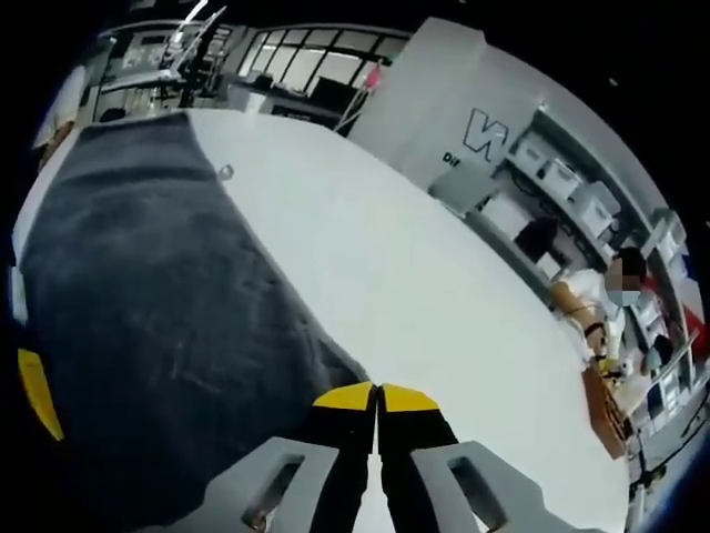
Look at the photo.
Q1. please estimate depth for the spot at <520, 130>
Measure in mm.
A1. 1678 millimeters

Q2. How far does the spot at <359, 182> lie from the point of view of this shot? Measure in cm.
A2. 54 centimeters

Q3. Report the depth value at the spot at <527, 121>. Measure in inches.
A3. 63 inches

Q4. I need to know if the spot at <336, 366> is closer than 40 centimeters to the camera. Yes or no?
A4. yes

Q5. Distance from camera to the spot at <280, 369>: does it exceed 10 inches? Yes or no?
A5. no

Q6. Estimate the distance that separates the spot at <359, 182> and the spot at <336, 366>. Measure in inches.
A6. 19 inches

